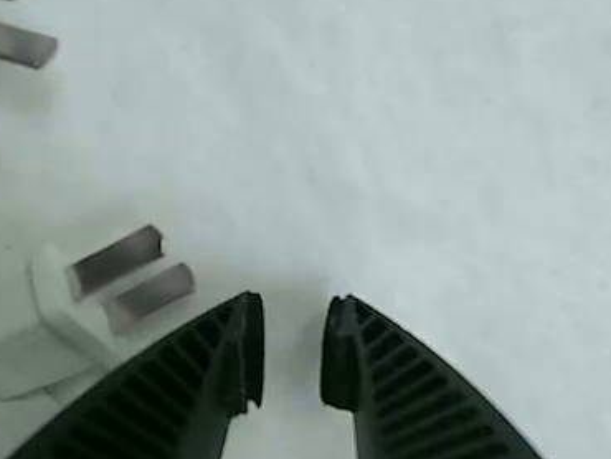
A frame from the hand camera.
Give the 3D distance separating the surface at (x=81, y=418) and the surface at (x=365, y=20). [centimeters]
=> 8.2 centimeters
Give the 3D distance separating the surface at (x=132, y=240) and the surface at (x=93, y=15). [centimeters]
=> 4.0 centimeters
Give the 3D distance separating the surface at (x=260, y=141) and the surface at (x=342, y=393). [centimeters]
=> 4.7 centimeters
How far away does the surface at (x=93, y=15) sit from the point where this was shot (centimeters)?
=> 13.2 centimeters
